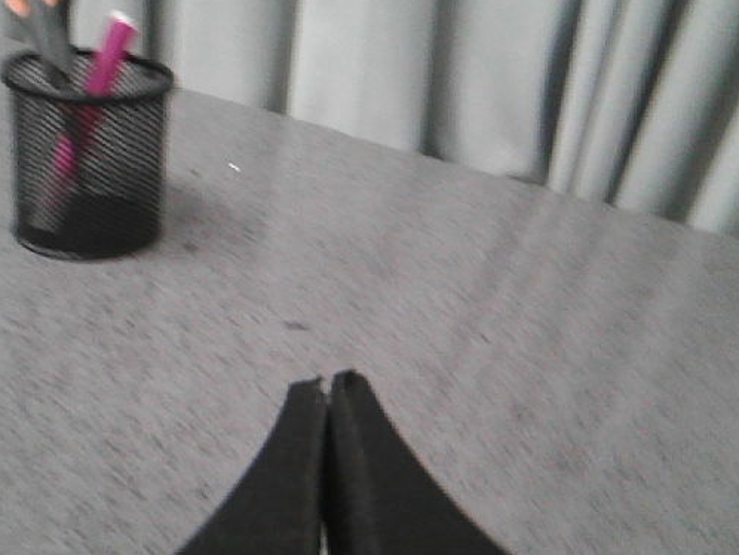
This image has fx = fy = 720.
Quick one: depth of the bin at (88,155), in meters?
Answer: 0.38 m.
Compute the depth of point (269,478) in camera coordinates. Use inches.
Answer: 3 in.
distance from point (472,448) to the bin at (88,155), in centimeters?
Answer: 24 cm.
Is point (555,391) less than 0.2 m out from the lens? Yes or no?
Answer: No.
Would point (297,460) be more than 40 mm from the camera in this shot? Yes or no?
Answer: Yes.
